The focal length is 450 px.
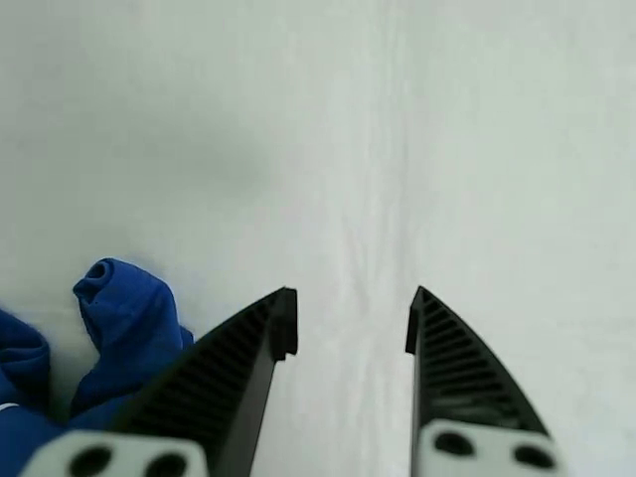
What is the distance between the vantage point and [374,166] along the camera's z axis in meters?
0.195

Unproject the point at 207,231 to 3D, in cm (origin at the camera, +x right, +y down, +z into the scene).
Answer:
(-5.1, -0.4, 20.7)

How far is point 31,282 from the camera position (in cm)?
22.1

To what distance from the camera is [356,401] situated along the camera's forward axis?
214mm

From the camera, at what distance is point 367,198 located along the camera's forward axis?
19.7cm

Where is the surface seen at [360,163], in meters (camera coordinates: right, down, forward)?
(0.018, -0.034, 0.195)

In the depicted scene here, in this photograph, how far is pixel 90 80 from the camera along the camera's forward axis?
0.201m

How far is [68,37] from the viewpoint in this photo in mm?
199

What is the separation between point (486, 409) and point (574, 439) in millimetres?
163

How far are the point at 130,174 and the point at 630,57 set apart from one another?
21.6cm

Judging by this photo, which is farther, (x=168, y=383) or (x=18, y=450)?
(x=18, y=450)

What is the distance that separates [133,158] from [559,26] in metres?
0.188

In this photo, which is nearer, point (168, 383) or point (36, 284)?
point (168, 383)

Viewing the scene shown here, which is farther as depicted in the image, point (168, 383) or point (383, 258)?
point (383, 258)

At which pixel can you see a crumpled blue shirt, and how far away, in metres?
(120, 319), 0.189 metres

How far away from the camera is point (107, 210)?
0.211 m

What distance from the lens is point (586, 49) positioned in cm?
17.9

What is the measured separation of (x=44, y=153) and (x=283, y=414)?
16.7cm
